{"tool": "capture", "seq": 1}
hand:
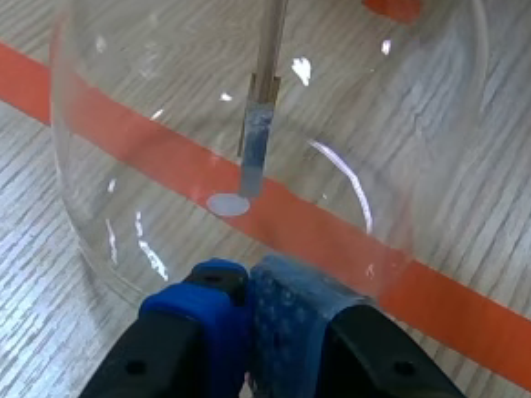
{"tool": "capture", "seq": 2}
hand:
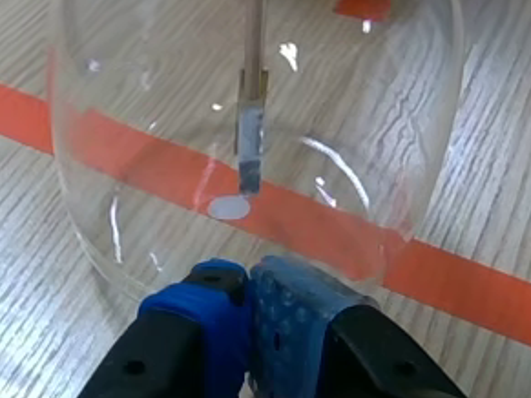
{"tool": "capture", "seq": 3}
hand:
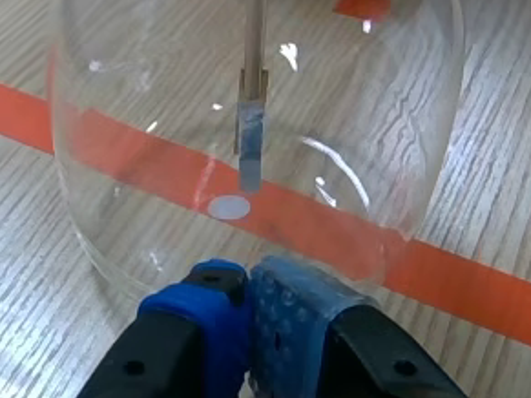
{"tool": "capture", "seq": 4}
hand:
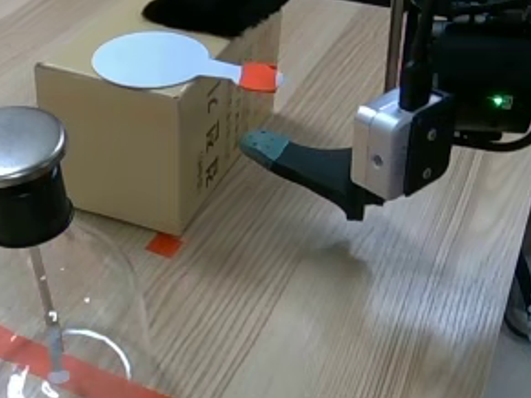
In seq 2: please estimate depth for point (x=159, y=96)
0.233 meters
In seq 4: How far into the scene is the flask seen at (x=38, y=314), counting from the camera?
0.299 meters
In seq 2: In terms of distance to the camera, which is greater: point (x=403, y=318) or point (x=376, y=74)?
Point (x=376, y=74)
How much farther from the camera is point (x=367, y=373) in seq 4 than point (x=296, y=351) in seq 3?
0.257 meters
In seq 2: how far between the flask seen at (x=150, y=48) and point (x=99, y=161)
0.052 meters
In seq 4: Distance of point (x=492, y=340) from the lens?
0.405 meters
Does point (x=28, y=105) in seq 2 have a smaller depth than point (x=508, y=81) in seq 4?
Yes
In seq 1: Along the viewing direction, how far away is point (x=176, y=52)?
0.241 meters
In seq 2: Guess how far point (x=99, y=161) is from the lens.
0.215 meters
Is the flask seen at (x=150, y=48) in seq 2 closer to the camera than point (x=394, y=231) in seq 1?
No
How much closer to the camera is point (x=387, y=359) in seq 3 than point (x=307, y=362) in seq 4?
0.278 meters
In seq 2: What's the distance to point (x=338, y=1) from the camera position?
0.282 meters
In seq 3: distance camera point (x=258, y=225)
0.205 meters
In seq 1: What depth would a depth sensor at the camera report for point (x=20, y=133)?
0.211 meters
